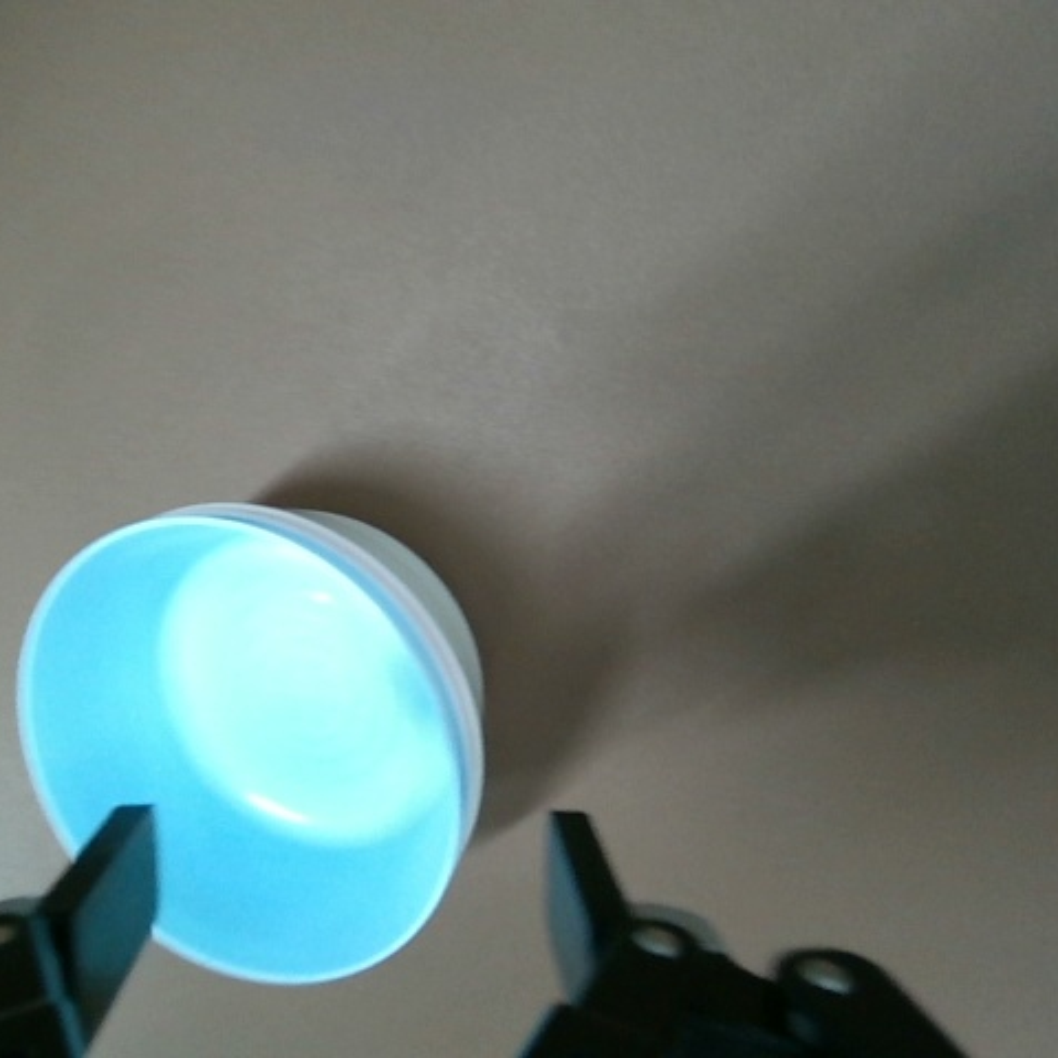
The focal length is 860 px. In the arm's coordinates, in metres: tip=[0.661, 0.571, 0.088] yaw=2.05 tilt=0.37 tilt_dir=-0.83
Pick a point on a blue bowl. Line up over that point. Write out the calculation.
Blue bowl: at (254, 737)
Where the gripper would land: (473, 691)
Error right in the image ≈ -0.062 m
Error up in the image ≈ -0.018 m
Image right, in the arm's axes = (cos(yaw), sin(yaw)) = (cos(2.05), sin(2.05)) = (-0.461, 0.887)
Image up, in the arm's axes = (-sin(yaw), cos(yaw)) = (-0.887, -0.461)
Move = error right × image right + error up × image up = -0.062 × (-0.461, 0.887) + (-0.018) × (-0.887, -0.461) = (0.045, -0.047) m
New position = tip + move = (0.661, 0.571) + (0.045, -0.047) = (0.706, 0.524) m
Length of the move = √(0.045² + (-0.047)²) = 0.065 m
Already lined up (within 0.02 m)? 0.065 ≥ 0.02, so no
